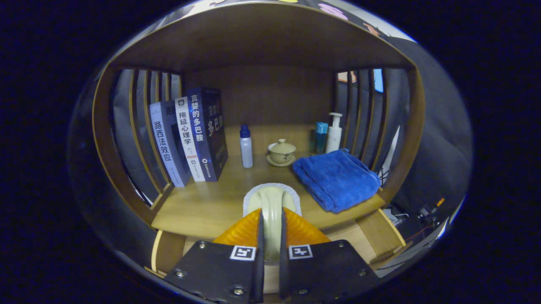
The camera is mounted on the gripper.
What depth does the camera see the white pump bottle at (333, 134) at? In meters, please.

Approximately 0.409 m

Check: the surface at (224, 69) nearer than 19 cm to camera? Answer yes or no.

No

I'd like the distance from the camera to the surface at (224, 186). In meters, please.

Approximately 0.325 m

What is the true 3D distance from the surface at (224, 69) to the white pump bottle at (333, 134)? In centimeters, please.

Approximately 42.9 cm

